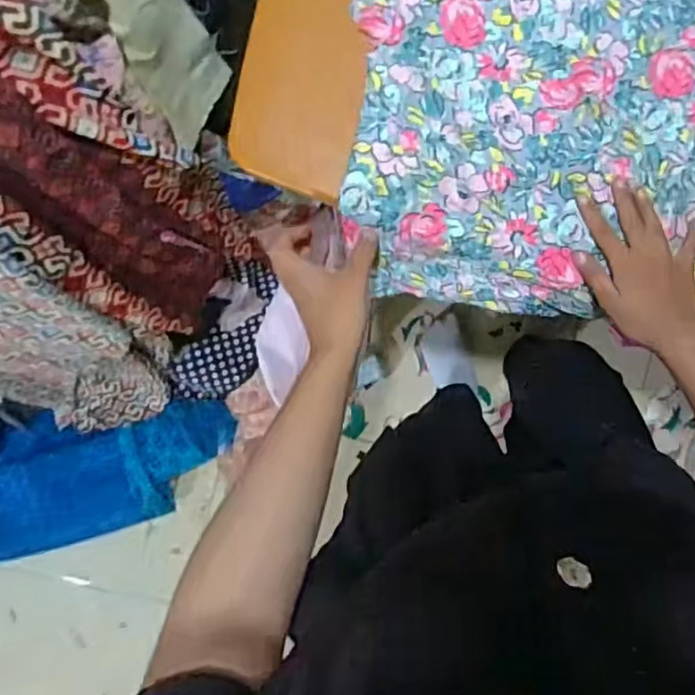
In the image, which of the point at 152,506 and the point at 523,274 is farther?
the point at 152,506

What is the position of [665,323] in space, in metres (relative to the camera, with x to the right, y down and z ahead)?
(0.272, -0.019, 0.476)

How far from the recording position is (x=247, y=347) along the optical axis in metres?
1.230

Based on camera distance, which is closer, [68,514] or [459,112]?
[459,112]

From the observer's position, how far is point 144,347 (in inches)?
41.84

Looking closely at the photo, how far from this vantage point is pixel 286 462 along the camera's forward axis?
45.4 cm

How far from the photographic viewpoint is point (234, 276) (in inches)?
43.76

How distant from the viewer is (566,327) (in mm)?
1182

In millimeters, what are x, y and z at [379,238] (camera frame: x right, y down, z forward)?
(32, -101, 543)

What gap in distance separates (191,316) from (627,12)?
2.383ft

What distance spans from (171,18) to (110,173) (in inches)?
7.24

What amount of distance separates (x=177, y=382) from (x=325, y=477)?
2.706ft

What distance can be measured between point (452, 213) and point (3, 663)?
4.602 feet

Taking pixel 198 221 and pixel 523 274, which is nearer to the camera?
pixel 523 274

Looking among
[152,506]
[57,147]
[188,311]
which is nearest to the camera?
[57,147]

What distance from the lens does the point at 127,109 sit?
0.668m

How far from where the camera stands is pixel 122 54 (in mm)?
638

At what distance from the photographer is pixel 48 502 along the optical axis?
133.7 centimetres

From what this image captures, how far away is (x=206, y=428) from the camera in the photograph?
1288 millimetres

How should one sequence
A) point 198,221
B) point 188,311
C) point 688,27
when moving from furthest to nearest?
1. point 188,311
2. point 198,221
3. point 688,27

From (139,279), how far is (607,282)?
629 millimetres

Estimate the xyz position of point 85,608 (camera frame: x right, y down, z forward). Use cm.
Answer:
(-51.0, 51.6, 149.0)

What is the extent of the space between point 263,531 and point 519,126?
14.86 inches
